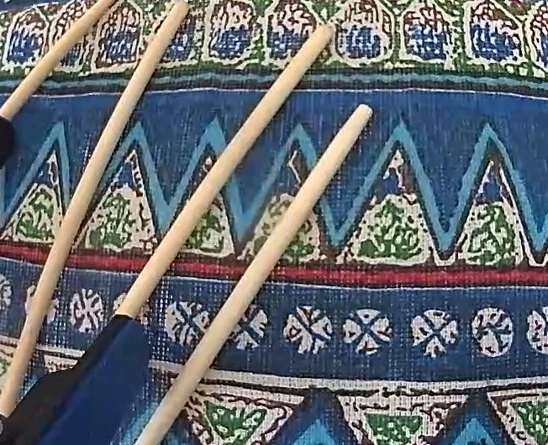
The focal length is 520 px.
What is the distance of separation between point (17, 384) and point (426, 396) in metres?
0.11

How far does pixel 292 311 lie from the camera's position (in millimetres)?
119

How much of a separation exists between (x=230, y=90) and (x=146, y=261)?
50mm

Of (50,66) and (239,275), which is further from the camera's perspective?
(50,66)

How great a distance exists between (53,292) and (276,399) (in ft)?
0.21

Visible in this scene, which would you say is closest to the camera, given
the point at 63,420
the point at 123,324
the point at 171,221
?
the point at 63,420

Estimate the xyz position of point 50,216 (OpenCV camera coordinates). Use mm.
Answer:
(-63, -1, 136)

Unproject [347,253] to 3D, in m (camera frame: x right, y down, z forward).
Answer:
(0.017, 0.007, 0.120)

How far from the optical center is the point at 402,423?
0.11 metres

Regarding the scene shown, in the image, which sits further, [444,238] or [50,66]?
[50,66]

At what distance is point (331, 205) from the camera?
0.12 m

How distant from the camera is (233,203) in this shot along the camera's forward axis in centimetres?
12.8

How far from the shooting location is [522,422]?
0.10 metres

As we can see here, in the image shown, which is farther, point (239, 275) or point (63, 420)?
point (239, 275)

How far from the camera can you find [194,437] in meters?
0.12

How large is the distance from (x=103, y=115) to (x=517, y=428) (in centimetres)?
13.6

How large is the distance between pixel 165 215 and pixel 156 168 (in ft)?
0.04

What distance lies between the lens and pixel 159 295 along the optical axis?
12.5 cm

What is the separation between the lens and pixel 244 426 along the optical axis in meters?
0.11

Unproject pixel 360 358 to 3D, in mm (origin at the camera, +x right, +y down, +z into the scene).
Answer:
(19, 31, 114)

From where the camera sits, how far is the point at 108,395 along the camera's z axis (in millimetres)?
95

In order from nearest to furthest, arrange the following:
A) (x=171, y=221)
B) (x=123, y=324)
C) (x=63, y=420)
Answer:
(x=63, y=420), (x=123, y=324), (x=171, y=221)
